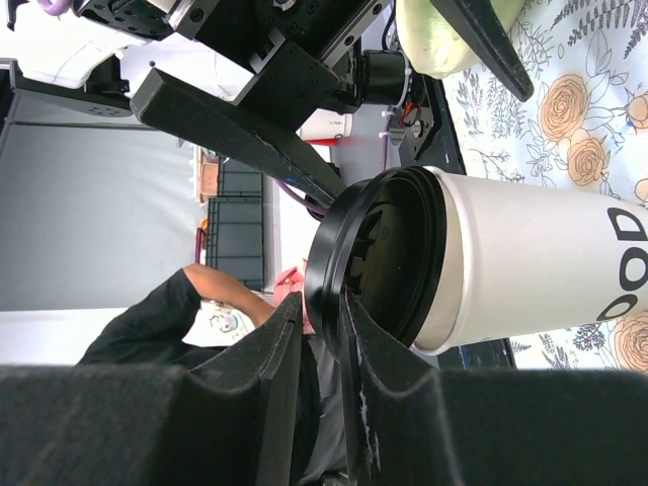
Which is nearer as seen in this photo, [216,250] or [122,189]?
[216,250]

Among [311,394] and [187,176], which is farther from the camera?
[187,176]

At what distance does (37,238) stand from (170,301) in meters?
1.80

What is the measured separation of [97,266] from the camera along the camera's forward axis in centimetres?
240.3

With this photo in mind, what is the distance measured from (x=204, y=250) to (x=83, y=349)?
2.744ft

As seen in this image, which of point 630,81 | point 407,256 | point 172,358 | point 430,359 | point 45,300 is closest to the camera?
point 407,256

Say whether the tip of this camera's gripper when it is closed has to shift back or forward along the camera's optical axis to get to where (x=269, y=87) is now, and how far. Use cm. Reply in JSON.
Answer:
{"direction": "forward", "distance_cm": 4.8}

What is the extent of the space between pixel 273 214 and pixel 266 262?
0.32 m

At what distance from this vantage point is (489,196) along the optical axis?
16.3cm

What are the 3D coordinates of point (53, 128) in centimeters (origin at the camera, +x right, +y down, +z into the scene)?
(-188.8, -83.1, 273.8)

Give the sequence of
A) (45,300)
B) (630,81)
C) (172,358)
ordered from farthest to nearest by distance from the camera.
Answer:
(45,300), (172,358), (630,81)

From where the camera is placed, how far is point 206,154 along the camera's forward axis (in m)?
2.56

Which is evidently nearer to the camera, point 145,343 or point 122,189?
point 145,343

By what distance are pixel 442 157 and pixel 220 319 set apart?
3.134 ft

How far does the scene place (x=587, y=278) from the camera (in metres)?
0.17

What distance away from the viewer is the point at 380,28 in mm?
591

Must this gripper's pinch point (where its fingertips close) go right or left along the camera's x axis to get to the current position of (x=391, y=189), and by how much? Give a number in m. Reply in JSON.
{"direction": "right", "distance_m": 0.028}

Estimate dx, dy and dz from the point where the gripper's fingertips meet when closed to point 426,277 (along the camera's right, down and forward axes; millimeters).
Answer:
(41, -7, 4)

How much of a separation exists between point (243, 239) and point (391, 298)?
2.25 m

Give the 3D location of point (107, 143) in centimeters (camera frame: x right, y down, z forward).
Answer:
(-150.4, -72.3, 274.0)

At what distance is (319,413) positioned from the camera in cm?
103.6

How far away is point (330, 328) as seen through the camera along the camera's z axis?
14.6cm

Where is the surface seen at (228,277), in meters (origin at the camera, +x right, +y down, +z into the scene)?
(-0.301, 0.096, 1.249)

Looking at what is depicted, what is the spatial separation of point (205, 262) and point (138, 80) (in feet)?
6.37

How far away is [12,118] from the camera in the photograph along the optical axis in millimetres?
2737

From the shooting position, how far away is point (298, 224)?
243.8 cm

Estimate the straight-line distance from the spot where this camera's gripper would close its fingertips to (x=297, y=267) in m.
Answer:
1.03
